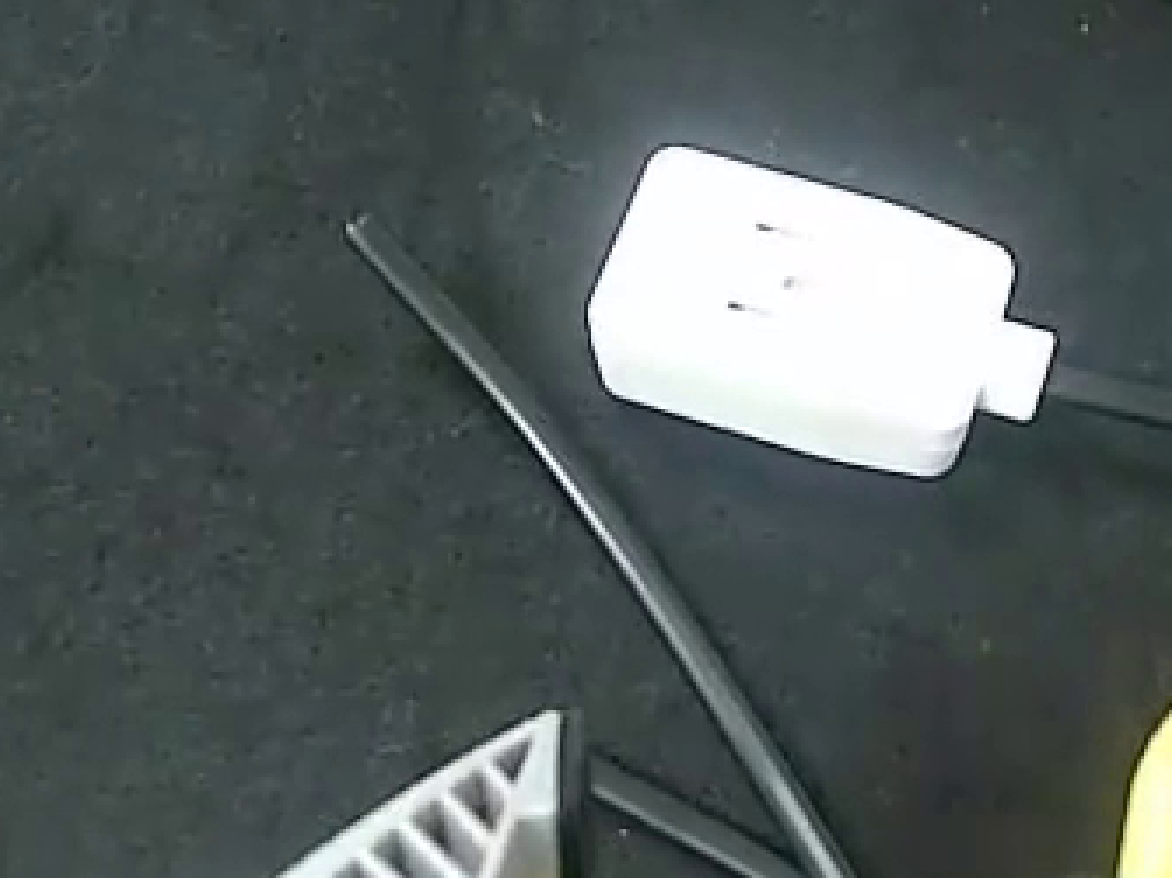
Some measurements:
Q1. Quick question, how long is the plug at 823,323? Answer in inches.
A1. 2.2

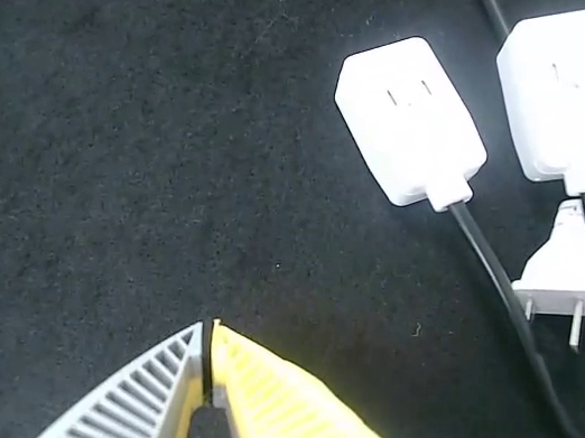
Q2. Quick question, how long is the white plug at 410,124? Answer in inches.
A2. 2.2

